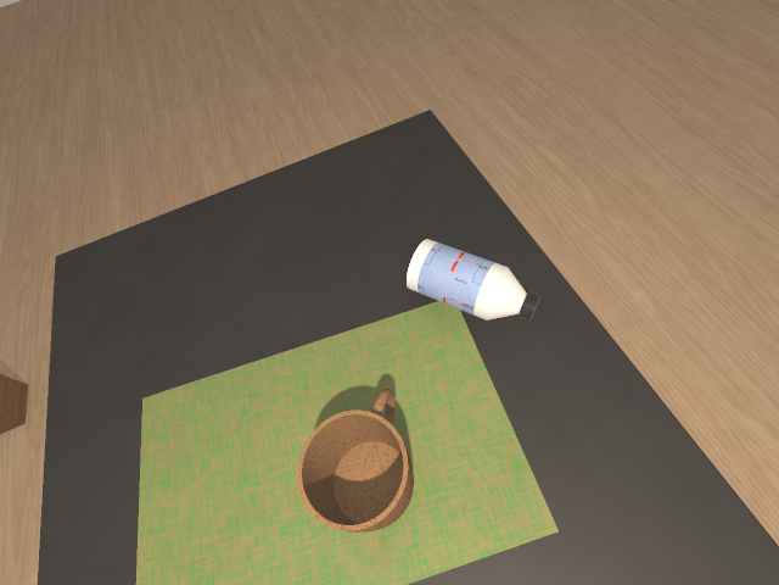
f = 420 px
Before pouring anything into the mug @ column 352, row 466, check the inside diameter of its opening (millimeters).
about 85 millimeters

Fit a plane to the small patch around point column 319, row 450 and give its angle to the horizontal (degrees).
about 89 degrees

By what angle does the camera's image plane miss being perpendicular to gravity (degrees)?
about 32 degrees

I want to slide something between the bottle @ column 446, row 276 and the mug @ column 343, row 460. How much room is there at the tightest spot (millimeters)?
about 127 millimeters

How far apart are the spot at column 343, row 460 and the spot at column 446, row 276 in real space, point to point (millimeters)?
about 222 millimeters

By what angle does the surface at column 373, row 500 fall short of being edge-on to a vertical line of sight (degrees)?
about 90 degrees

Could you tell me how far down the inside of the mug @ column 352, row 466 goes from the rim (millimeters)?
about 89 millimeters

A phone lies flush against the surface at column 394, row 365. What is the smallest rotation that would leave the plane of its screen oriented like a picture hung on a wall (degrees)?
about 90 degrees

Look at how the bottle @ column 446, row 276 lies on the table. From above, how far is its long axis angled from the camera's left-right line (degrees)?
about 30 degrees

